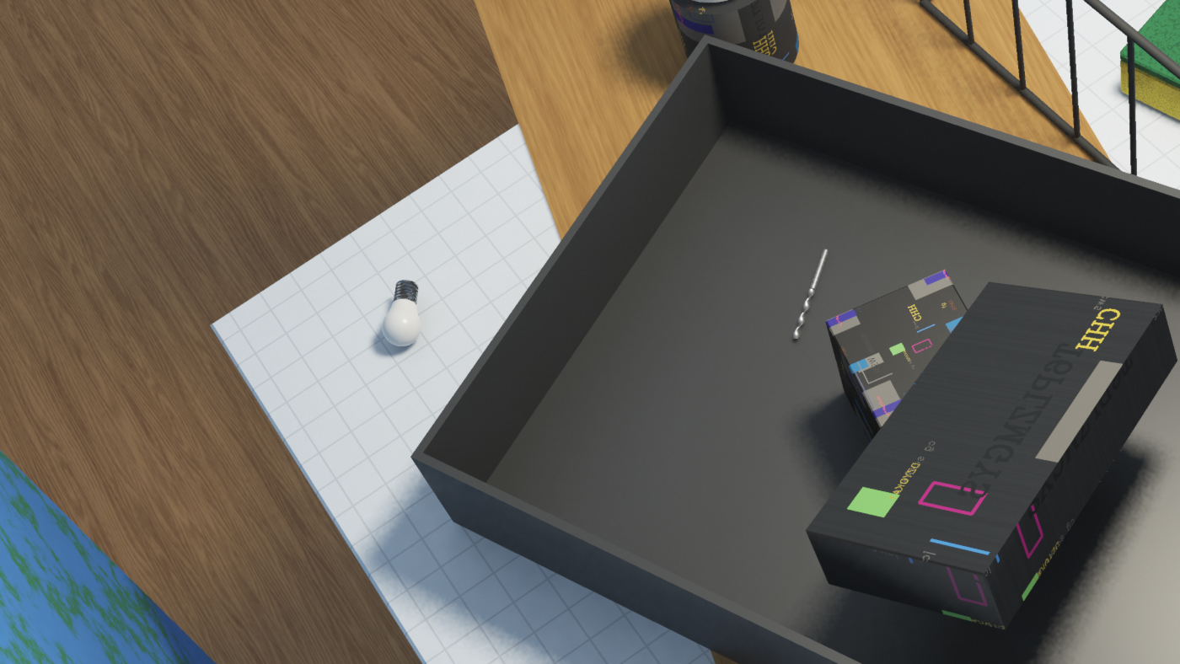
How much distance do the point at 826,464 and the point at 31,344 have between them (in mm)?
1306

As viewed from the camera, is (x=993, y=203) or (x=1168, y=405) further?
(x=993, y=203)

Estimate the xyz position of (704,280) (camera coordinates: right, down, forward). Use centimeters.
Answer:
(6.5, -2.9, 112.0)

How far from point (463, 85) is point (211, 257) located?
333 millimetres

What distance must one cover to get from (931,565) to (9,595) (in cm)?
44.8

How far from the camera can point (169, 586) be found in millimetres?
1916

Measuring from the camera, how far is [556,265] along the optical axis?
1.064 m

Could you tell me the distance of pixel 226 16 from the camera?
232.0 cm

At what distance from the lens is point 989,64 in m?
1.151

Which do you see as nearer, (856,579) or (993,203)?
(856,579)

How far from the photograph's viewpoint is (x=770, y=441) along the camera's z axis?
1054mm

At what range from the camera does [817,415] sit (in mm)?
1055

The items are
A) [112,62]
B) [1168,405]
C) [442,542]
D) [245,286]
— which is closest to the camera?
[1168,405]

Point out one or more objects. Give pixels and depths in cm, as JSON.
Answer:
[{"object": "box", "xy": [994, 452], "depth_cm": 89.4}, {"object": "bulb", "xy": [403, 315], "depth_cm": 113.6}]

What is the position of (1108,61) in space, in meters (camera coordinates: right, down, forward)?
(0.299, -0.156, 1.138)

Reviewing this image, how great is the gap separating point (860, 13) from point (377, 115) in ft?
3.470

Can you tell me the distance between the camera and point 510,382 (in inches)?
41.98

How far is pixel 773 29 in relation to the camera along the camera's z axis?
3.765ft
